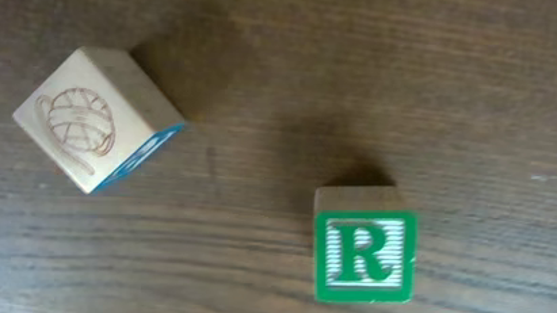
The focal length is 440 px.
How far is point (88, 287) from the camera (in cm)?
17.2
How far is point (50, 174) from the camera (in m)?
0.16
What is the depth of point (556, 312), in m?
0.17
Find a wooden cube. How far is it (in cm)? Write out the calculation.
Location: (99, 115)
Opposite edges: (52, 158), (144, 75)
Span in pixels = sqrt((144 - 52)^2 + (158 - 75)^2) = 124 px
Physical span ≈ 3.8 cm
Distance = focal length * physical span / span in pixels = 440 * 3.8 / 124 = 13.5 cm
